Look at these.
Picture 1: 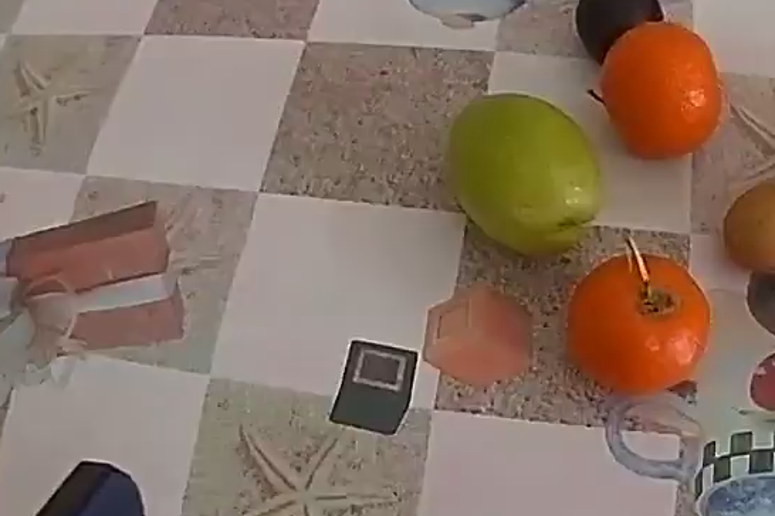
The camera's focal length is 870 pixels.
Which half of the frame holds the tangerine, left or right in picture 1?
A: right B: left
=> A
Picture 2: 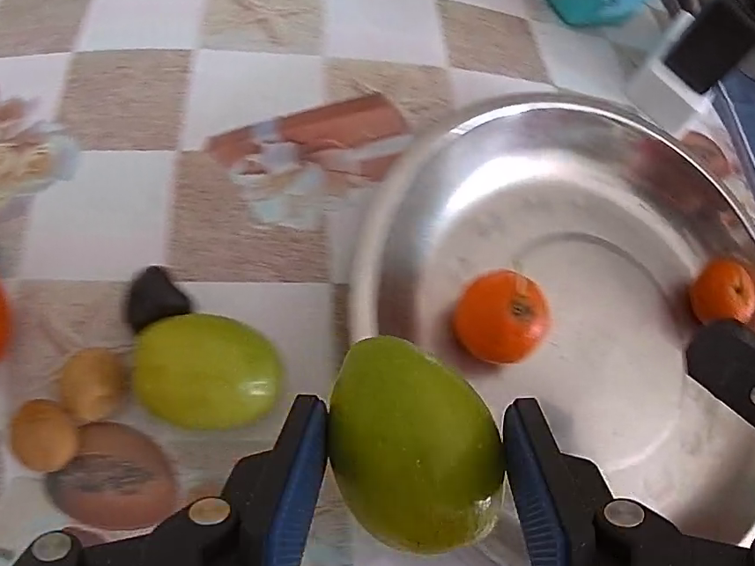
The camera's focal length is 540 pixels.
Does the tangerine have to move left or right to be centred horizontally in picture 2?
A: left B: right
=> A
